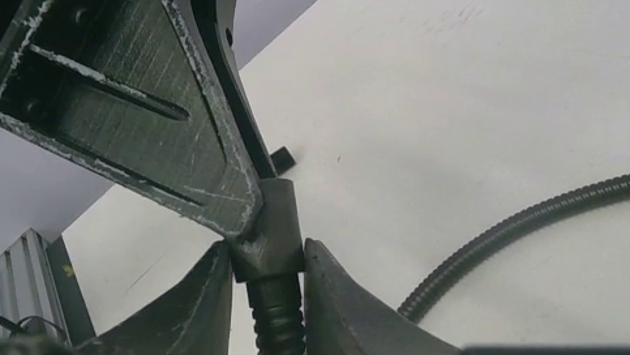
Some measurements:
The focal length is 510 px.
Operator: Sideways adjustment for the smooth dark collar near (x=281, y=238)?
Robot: Right: 0.003 meters.
